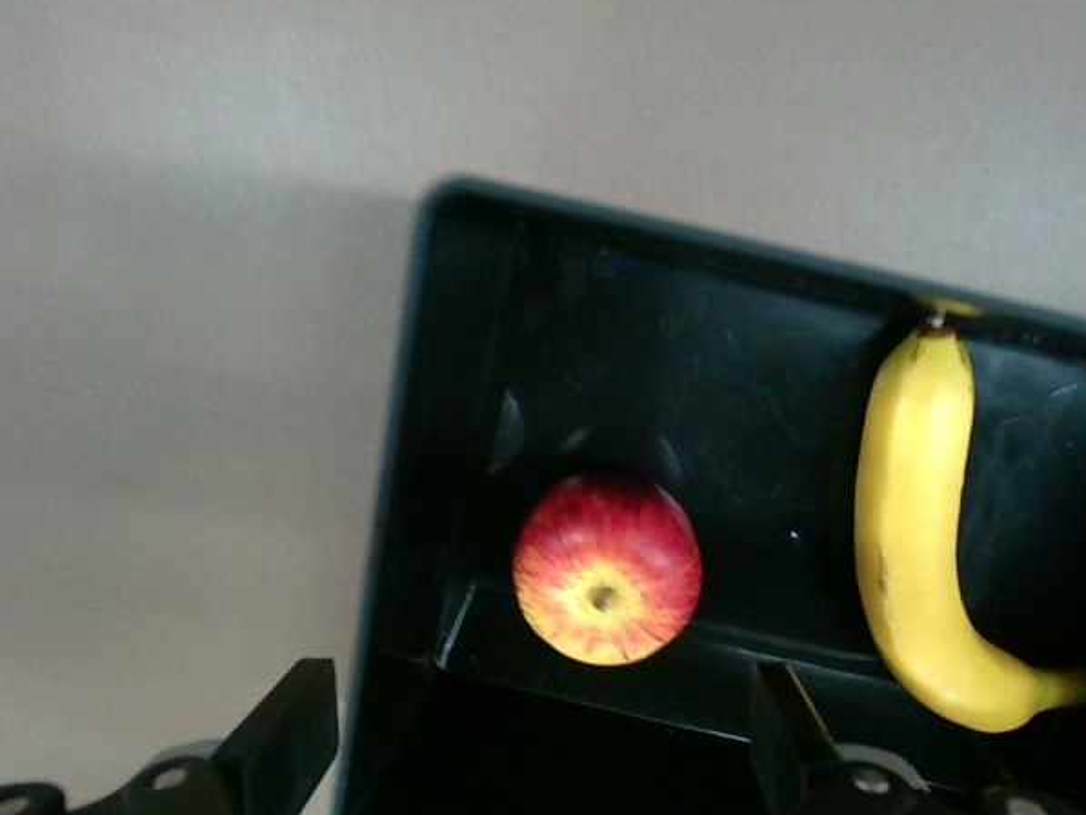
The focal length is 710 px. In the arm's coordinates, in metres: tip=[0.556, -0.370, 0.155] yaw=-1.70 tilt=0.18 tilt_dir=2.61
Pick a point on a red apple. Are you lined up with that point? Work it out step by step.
Red apple: at (608, 570)
Spot straight below the gripper: (577, 539)
Error right in the picture ≈ 0.011 m
Error up in the picture ≈ -0.012 m
Picture right, in the arm's axes = (cos(yaw), sin(yaw)) = (cos(-1.70), sin(-1.70)) = (-0.129, -0.992)
Picture up, in the arm's axes = (-sin(yaw), cos(yaw)) = (0.992, -0.129)
Move = error right · picture right + error up · picture up = 0.011 · (-0.129, -0.992) + (-0.012) · (0.992, -0.129) = (-0.013, -0.009) m
New position = tip + move = (0.556, -0.370) + (-0.013, -0.009) = (0.543, -0.379) m
Distance to move = √((-0.013)² + (-0.009)²) = 0.016 m
Lined up (within 0.02 m)? 0.016 < 0.02, so yes
